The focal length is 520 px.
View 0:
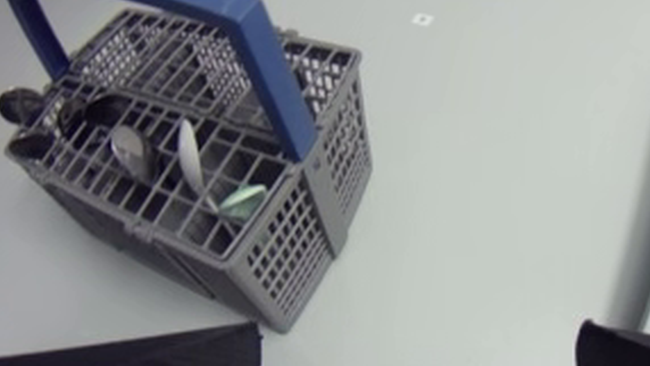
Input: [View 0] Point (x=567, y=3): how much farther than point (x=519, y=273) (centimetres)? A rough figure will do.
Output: 14
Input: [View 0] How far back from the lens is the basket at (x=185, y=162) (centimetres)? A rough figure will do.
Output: 24
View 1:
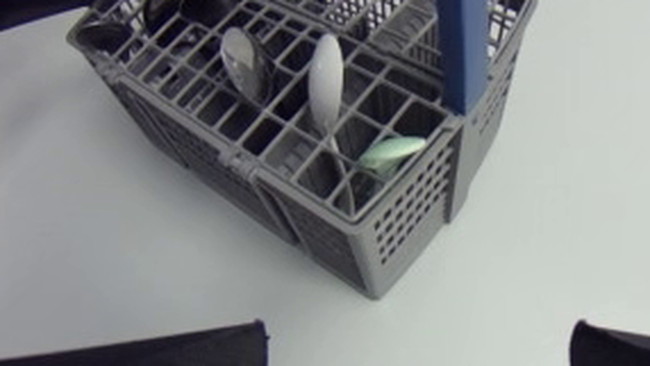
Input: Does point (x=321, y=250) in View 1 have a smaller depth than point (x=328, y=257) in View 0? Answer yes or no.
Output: Yes.
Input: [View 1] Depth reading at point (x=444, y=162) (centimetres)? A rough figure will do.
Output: 22
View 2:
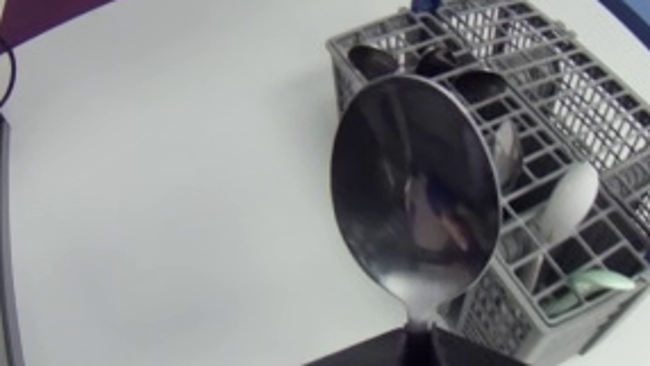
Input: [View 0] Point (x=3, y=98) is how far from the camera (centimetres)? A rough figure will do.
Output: 30
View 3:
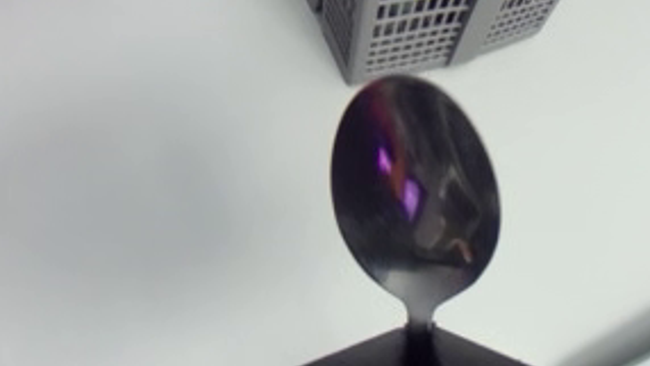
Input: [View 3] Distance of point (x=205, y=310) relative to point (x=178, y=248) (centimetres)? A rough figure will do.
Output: 4
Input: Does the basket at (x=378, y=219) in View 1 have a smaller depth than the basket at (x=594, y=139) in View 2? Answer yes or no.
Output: Yes.
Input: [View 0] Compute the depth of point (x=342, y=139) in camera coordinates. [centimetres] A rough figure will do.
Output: 31
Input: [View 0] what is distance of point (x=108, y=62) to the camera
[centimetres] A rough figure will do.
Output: 35
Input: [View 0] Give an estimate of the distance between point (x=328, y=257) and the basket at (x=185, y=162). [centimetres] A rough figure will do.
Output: 14
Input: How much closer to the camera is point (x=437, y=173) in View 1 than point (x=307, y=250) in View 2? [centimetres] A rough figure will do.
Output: 14
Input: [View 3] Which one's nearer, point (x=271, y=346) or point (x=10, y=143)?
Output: point (x=271, y=346)
